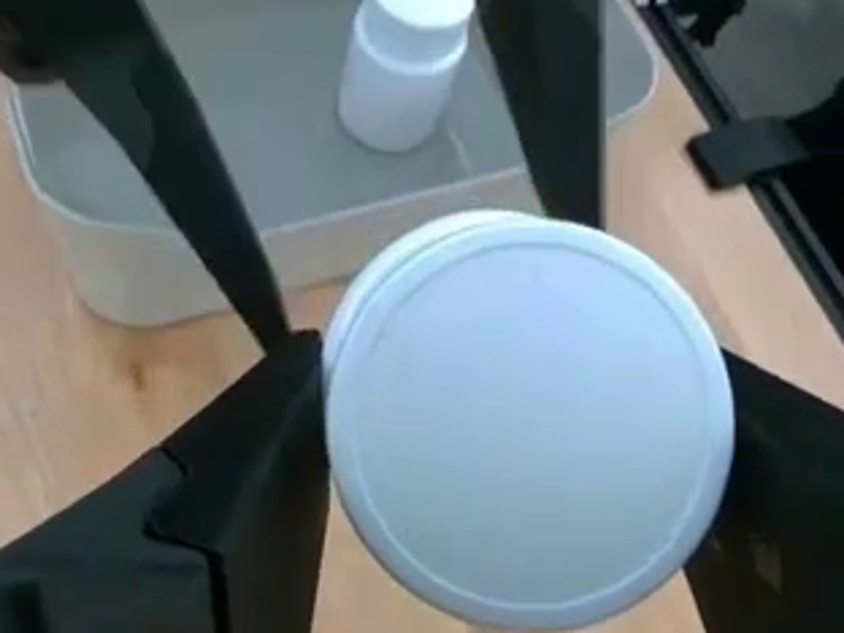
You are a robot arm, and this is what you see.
Q: If the arm drove the camera straight at either of the white cap near (526, 366) or the bottle near (417, 9) at the same speed, which would leave more time to stop before impact?
A: The bottle
Q: Making a collage where they overlap and the real depth order is kept, which of the white cap near (526, 366) or the bottle near (417, 9) goes behind?
A: The bottle
Q: With a dark bar growing down from the image's top, would the bottle near (417, 9) stay uncovered longer than the white cap near (526, 366)?
A: No
